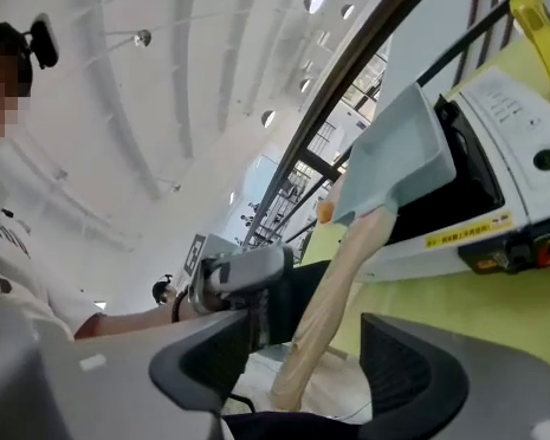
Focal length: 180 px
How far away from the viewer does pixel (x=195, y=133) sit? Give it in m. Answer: It's about 4.393 metres away.
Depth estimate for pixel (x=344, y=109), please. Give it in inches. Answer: Pixel (x=344, y=109) sits about 241.4 inches away.
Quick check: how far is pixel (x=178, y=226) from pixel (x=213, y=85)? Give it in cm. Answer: The distance is about 359.8 centimetres.
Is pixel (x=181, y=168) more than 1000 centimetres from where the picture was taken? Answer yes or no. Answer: no
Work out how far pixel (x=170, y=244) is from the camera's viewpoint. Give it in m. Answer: Pixel (x=170, y=244) sits about 4.361 metres away.
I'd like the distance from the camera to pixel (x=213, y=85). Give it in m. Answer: Looks like 3.774 metres.
